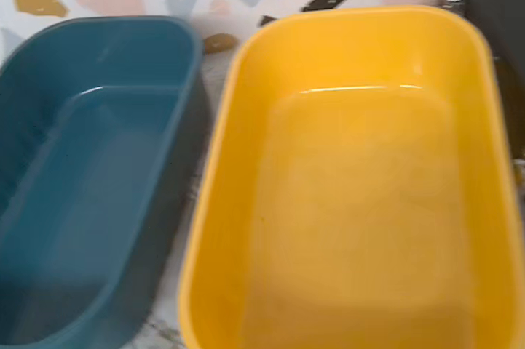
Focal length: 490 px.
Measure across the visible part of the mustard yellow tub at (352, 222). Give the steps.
Actual size ≈ 16.4 cm
Edge pixels: (194, 212), (519, 212)
Apparent size = 519 - 194 = 325 px
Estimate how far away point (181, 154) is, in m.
0.320
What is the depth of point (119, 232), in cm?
34.4
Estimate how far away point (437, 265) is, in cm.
29.3
